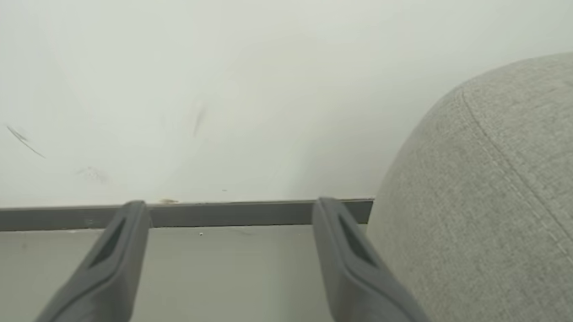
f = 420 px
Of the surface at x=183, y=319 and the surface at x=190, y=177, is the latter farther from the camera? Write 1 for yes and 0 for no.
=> 1
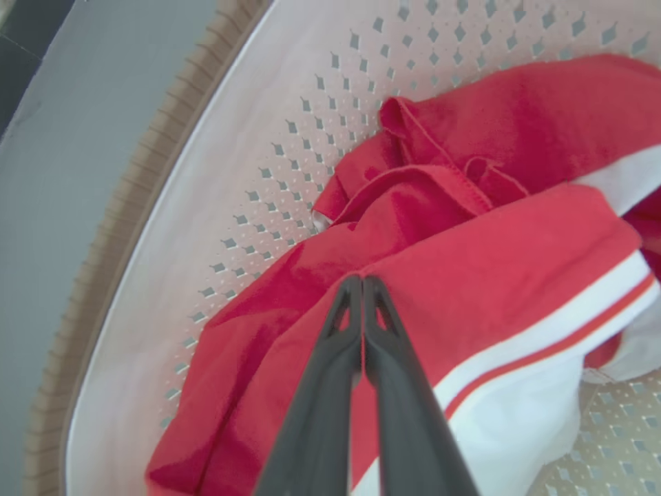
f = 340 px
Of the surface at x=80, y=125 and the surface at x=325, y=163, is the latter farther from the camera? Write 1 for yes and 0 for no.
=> 0
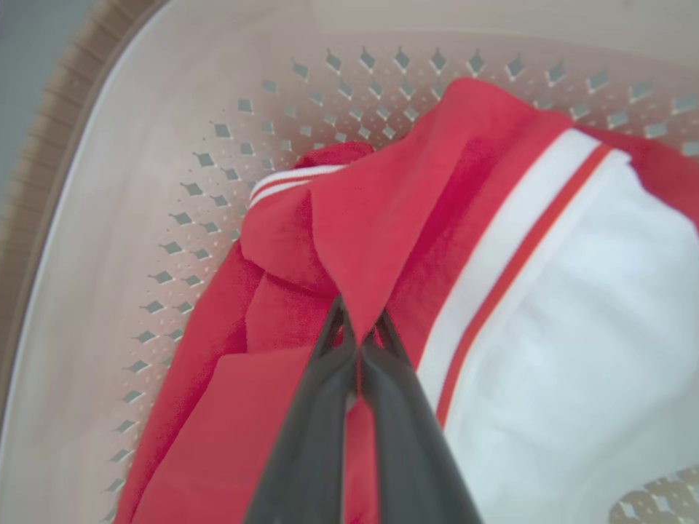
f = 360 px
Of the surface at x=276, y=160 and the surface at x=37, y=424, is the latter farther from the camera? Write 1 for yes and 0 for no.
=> 0
